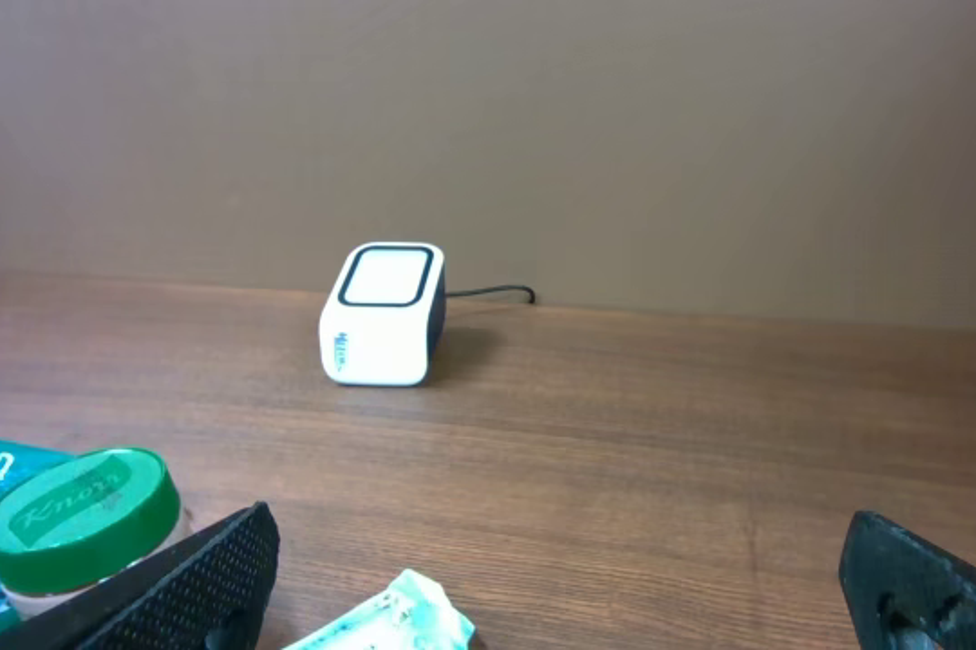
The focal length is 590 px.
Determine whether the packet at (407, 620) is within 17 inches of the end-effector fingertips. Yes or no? Yes.
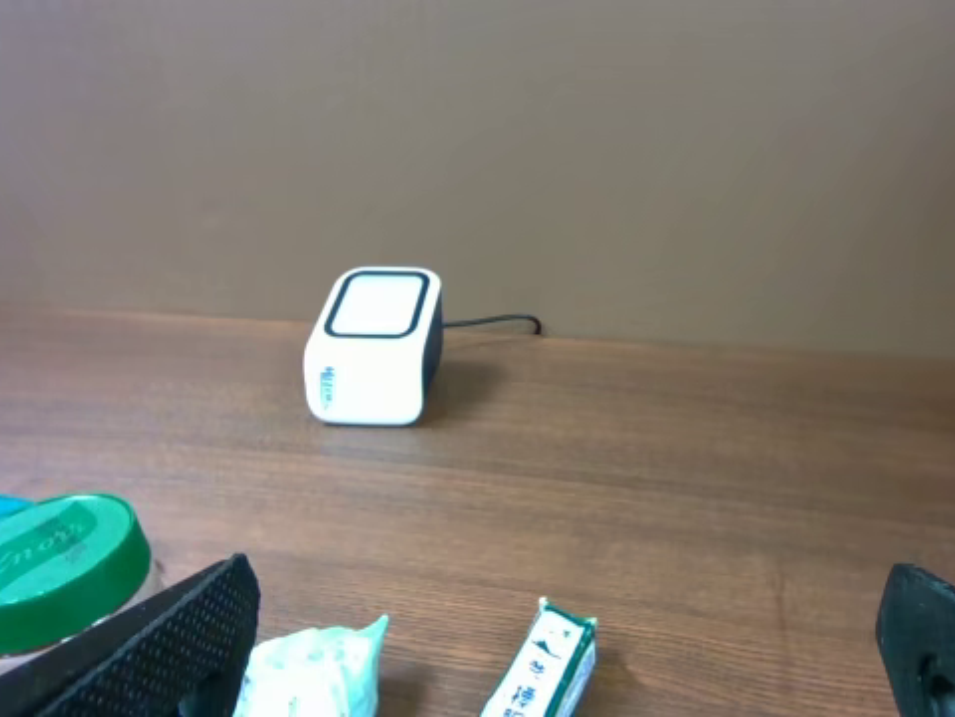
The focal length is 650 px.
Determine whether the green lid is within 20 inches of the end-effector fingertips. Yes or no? Yes.
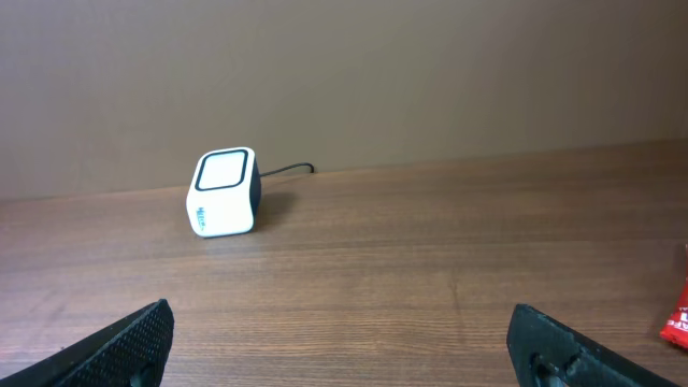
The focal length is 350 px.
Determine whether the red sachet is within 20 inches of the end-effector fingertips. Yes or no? Yes.
